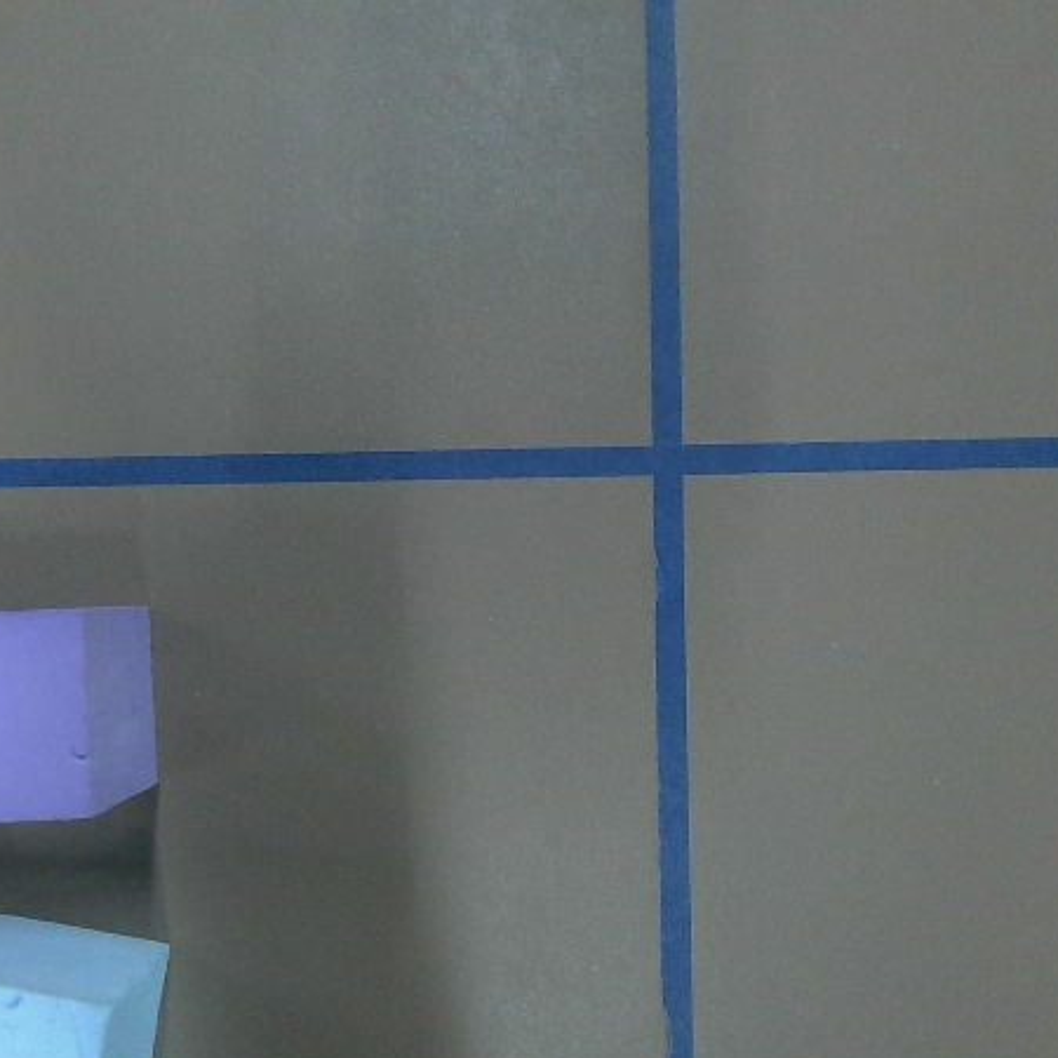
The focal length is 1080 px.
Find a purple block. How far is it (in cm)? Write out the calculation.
Position in the image: (15, 711)
Edges: (12, 611), (21, 818)
Apparent span = √((21 − 12)² + (818 − 611)²) = 207 px
Real span ≈ 5.9 cm
Distance = focal length × real span ÷ apparent span = 1080 × 5.9 ÷ 207 = 30.8 cm
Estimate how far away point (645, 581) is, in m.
0.363
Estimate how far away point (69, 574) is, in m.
0.373
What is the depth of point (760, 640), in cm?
36.1
